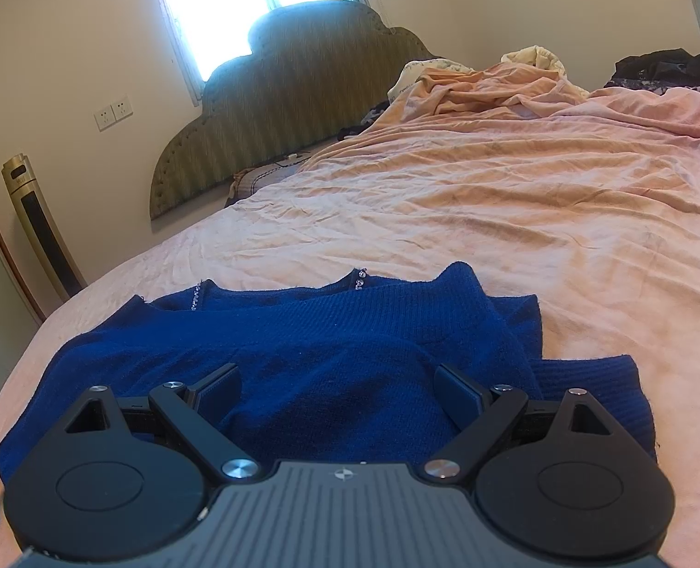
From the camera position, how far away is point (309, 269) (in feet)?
1.03

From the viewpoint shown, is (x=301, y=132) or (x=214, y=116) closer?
(x=214, y=116)

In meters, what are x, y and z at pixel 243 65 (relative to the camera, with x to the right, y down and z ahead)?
(-0.487, -1.021, 1.310)

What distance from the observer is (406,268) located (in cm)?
26.4

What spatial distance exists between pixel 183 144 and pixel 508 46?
202.8 cm

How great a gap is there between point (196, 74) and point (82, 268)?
1.03 metres

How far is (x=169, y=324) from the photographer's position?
0.802ft

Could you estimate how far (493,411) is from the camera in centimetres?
7.8

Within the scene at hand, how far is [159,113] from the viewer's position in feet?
4.02

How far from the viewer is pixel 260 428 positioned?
4.77 inches

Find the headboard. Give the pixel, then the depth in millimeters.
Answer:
(296, 95), 1479 millimeters

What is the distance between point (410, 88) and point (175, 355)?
0.93 meters

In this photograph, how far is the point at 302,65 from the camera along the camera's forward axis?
4.739 feet

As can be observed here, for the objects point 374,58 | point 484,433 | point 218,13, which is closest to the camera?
point 484,433

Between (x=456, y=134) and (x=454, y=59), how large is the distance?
188.0cm

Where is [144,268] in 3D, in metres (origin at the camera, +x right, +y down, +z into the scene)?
(-0.360, -0.028, 0.528)

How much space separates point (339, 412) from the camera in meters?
0.12

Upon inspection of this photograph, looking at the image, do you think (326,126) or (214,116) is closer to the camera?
(214,116)
